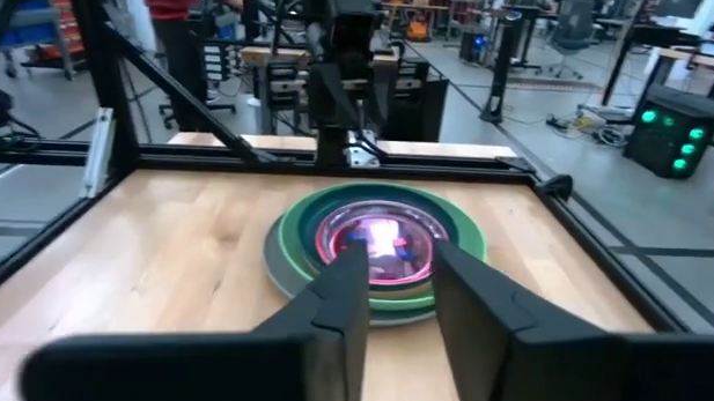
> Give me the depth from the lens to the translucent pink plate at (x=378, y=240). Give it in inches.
17.8in
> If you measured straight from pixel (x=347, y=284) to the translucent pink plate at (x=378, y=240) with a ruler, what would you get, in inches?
14.9in
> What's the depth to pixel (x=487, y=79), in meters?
4.659m
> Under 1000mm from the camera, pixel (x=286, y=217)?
yes
